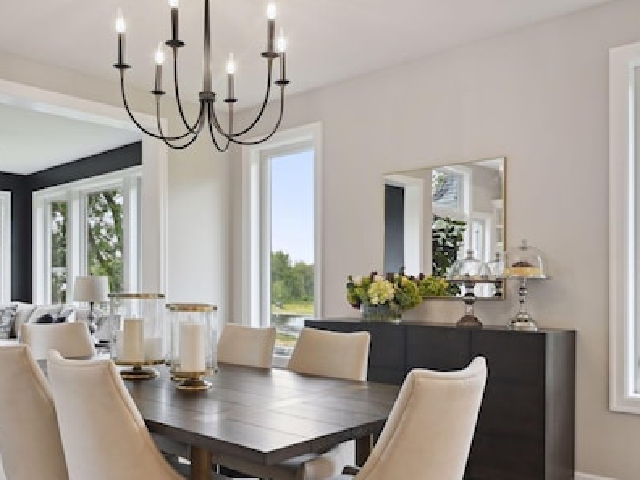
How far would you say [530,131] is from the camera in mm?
3754

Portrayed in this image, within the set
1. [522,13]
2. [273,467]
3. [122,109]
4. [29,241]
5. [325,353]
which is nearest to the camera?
[273,467]

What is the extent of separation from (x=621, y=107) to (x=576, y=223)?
628 mm

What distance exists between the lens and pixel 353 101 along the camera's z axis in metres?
4.60

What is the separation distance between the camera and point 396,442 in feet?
5.25

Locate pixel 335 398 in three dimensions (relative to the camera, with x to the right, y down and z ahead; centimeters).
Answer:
(5, 58, 225)

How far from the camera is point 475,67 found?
3.99 metres

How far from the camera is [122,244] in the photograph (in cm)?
720

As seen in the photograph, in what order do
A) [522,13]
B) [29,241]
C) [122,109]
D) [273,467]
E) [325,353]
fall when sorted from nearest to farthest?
1. [273,467]
2. [325,353]
3. [522,13]
4. [122,109]
5. [29,241]

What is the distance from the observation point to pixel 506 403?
3.28 meters

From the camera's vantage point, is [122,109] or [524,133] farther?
[122,109]

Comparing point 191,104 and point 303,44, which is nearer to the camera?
point 303,44

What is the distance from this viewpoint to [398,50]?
4.10m

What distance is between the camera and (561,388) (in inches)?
132

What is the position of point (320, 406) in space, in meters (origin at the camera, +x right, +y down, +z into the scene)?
(0.00, 0.57, 2.10)

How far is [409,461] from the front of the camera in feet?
5.32

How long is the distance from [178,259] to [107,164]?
2.85 meters

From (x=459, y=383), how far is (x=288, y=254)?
3.55 m

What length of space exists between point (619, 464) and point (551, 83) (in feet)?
6.86

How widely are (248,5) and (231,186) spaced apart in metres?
2.19

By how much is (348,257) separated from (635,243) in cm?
184

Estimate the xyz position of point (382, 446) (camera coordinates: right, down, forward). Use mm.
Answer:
(161, 539, 1615)

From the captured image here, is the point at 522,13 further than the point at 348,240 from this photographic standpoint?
No
